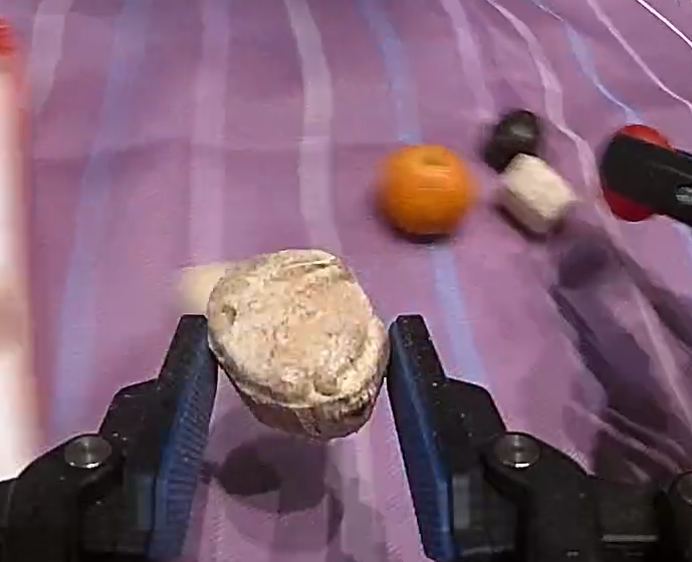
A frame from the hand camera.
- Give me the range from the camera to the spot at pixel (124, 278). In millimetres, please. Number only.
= 199
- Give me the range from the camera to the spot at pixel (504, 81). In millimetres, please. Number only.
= 288
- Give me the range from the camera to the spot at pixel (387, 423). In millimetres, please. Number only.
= 188
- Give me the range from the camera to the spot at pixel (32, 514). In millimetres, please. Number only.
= 65
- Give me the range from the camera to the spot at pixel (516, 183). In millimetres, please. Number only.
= 232
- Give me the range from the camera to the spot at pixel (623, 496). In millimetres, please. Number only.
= 77
